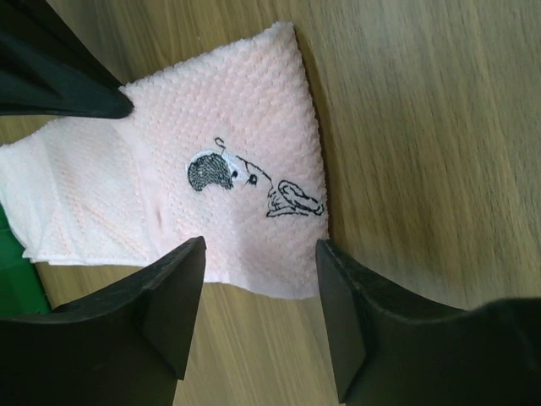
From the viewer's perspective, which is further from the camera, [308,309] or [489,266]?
[308,309]

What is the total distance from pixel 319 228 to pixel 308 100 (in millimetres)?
60

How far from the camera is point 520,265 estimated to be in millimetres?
127

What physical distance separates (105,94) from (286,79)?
0.104 m

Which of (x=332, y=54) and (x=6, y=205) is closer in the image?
(x=332, y=54)

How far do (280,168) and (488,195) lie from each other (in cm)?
8.6

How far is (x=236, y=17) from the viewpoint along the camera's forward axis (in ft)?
0.540

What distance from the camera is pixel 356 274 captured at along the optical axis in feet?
0.324

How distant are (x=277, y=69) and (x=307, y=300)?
0.400 feet

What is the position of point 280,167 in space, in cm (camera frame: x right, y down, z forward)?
(0.3, -1.9, 15.6)

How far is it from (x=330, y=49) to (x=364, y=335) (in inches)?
4.75

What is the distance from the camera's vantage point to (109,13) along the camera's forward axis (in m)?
0.213

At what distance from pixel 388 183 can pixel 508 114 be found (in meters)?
0.049

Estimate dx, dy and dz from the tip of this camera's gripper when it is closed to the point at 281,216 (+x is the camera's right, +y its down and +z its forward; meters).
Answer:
(0.010, -0.012, 0.013)

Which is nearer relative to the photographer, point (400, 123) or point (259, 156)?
point (400, 123)

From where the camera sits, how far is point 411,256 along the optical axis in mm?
148

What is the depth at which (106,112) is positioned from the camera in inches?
7.38

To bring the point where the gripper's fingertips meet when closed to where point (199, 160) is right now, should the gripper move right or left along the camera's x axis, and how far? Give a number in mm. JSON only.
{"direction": "left", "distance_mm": 34}

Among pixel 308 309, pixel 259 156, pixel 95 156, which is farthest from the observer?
pixel 95 156

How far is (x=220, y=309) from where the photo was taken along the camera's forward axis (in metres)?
0.229

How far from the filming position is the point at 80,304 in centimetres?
7.7

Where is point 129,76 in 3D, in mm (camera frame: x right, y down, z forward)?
(-95, -87, 217)

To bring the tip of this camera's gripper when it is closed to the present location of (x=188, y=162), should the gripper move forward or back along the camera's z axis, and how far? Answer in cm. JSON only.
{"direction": "forward", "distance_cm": 3.6}

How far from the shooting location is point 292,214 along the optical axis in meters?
0.160

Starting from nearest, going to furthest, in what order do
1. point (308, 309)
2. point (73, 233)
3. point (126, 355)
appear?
point (126, 355), point (308, 309), point (73, 233)

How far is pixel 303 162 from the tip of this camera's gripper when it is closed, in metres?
0.042

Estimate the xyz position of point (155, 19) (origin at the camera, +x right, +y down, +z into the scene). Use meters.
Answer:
(-0.069, -0.111, 0.193)
